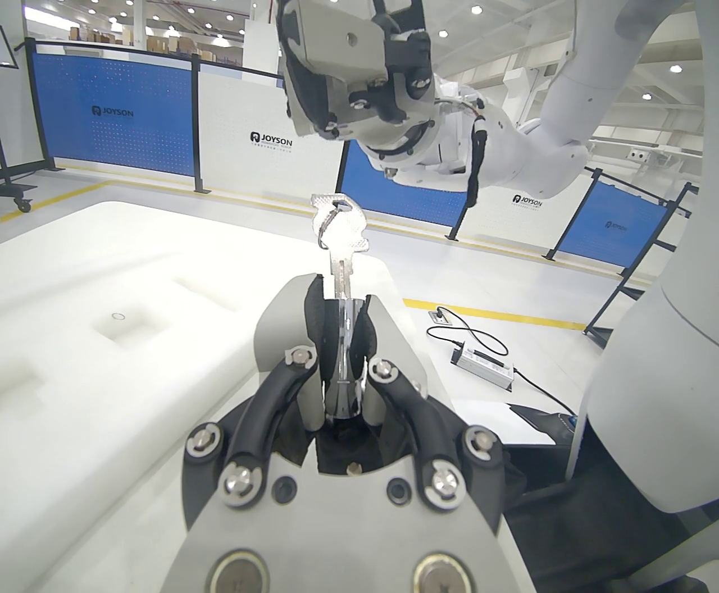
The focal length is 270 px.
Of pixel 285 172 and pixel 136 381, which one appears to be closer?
pixel 136 381

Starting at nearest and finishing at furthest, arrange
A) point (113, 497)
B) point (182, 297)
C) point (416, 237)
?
point (113, 497) → point (182, 297) → point (416, 237)

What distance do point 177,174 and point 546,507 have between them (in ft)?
11.440

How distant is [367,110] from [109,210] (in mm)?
570

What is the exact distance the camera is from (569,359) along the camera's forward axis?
1.573 metres

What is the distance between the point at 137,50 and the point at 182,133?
0.747 m

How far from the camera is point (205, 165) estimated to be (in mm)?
2659

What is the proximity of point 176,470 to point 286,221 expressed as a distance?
8.489 ft

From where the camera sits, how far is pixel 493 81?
4.557m

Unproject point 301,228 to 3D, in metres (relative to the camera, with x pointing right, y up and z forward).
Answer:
(-0.389, 0.673, 2.478)

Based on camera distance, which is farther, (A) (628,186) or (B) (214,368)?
(A) (628,186)

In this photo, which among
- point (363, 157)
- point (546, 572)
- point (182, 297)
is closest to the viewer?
point (182, 297)

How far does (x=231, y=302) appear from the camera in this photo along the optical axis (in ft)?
0.988

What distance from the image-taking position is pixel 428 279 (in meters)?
2.163

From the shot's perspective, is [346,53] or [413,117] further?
[413,117]

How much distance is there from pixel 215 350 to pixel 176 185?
10.687 feet

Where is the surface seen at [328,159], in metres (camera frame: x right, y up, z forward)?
(-0.153, 1.434, 2.686)

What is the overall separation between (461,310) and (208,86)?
2.859 metres

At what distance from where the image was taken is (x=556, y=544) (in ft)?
1.425

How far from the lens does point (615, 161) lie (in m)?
3.557

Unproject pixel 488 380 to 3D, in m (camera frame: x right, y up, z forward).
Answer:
(0.683, -0.370, 1.249)

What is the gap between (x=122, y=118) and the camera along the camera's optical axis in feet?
7.699

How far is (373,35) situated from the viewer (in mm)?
112
